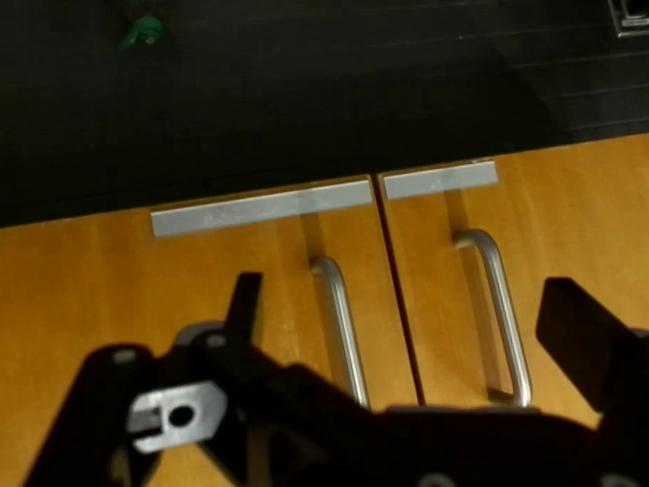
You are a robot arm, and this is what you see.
Of point (554,170) and point (58,118), the one nearer the lens is point (554,170).
The distance from the camera to point (280,134) is 0.648 meters.
Comparing how far point (642,113) and point (323,402) are from the camera, the nearer is point (323,402).
The image puts point (162,342) at a depth of 0.268 meters.
Point (58,118) and point (554,170) sit about 0.517 meters from each other.
The range from the camera to point (41,359) is 0.254 meters.
The distance separating point (162,342) and point (41,359) is roughly 0.059 meters.
